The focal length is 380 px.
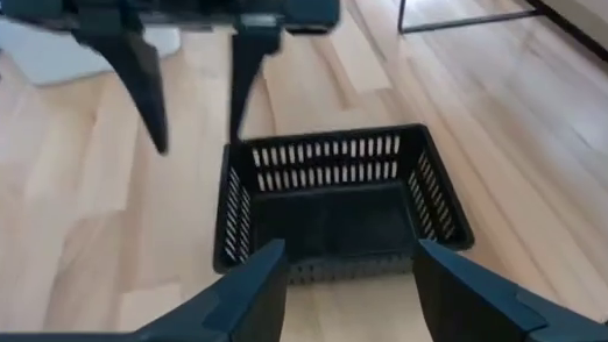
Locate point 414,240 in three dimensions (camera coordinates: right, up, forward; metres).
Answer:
(0.084, -0.053, 0.284)

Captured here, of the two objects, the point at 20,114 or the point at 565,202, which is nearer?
the point at 565,202

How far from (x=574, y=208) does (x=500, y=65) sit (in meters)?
0.208

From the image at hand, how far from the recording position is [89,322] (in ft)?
0.845

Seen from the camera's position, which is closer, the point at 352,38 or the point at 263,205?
the point at 263,205

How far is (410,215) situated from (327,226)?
6.6cm

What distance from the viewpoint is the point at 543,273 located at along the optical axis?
257 mm

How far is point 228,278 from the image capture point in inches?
3.11

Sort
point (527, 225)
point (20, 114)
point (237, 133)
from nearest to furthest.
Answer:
1. point (237, 133)
2. point (527, 225)
3. point (20, 114)

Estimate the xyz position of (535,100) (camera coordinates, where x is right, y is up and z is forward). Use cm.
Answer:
(24.1, 7.3, 38.7)

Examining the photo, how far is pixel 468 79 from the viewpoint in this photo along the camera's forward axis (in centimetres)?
41.8

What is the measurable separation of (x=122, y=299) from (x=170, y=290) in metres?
0.033

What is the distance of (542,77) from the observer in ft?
1.354

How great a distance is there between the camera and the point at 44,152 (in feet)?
1.251

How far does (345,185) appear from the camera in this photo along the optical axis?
1.061 ft

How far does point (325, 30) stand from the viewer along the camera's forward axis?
8.97 inches

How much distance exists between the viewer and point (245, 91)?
0.240m

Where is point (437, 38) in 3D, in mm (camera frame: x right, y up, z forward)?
(169, 166, 480)

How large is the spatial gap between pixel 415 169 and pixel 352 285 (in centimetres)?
11.0

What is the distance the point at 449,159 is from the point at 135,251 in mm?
273

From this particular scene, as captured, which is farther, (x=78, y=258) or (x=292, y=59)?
(x=292, y=59)

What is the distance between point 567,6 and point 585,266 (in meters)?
0.176

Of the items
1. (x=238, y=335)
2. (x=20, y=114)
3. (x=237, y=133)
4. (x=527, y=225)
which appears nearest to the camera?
(x=238, y=335)
